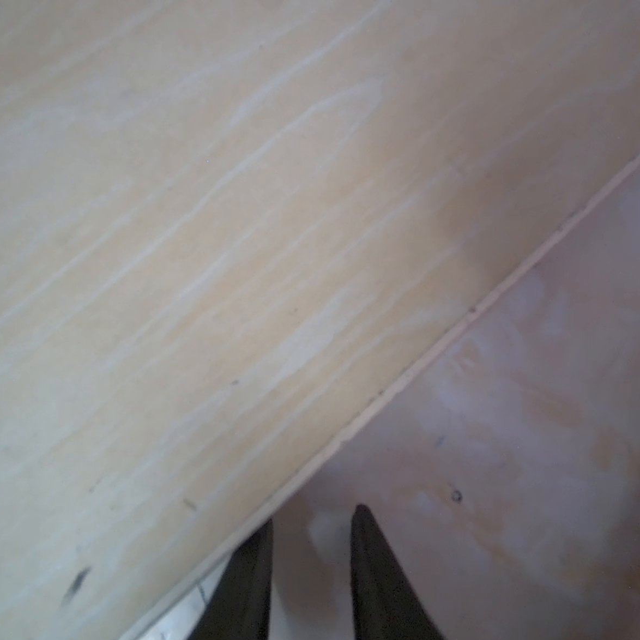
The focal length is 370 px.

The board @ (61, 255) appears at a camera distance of 8cm.
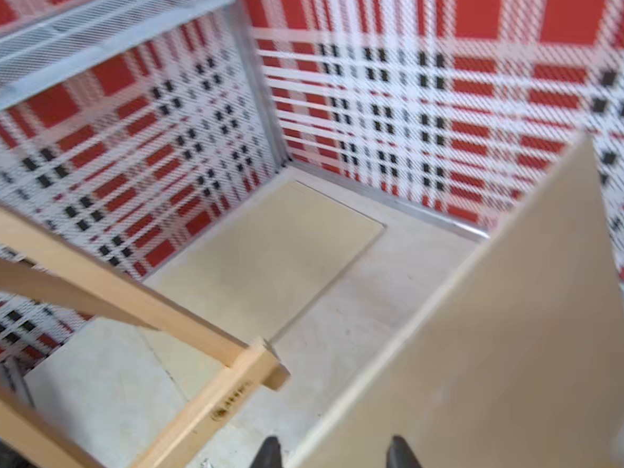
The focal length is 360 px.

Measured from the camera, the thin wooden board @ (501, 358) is 25cm away.
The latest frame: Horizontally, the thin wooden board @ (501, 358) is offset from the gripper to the right.
